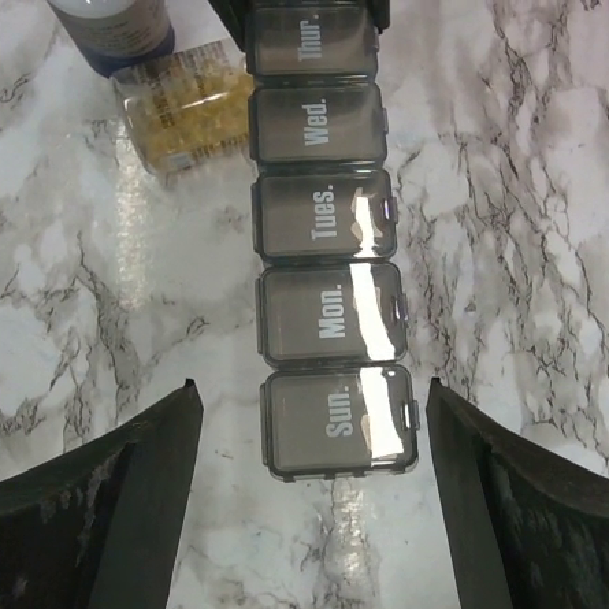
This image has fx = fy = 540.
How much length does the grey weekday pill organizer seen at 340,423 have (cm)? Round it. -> Approximately 4 centimetres.
